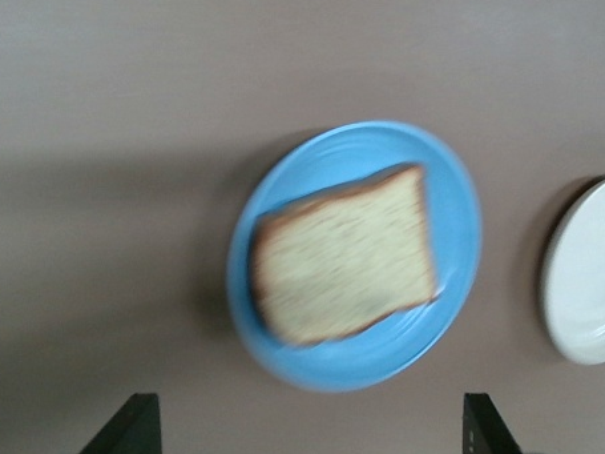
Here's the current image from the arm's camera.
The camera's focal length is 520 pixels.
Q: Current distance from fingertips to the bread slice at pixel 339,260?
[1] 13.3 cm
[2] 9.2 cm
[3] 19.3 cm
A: 3
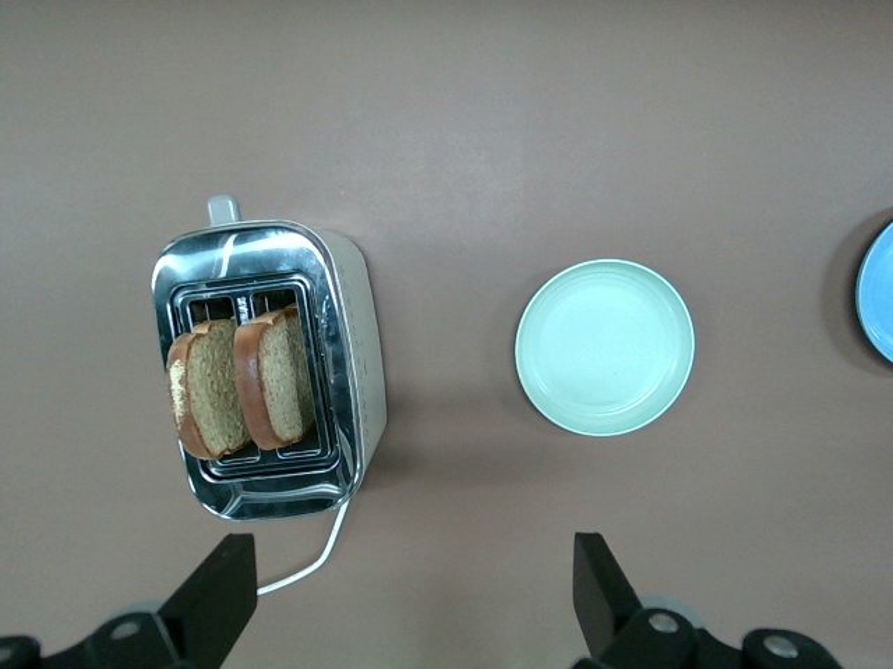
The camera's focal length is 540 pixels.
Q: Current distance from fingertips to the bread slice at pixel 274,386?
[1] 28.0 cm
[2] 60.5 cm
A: 1
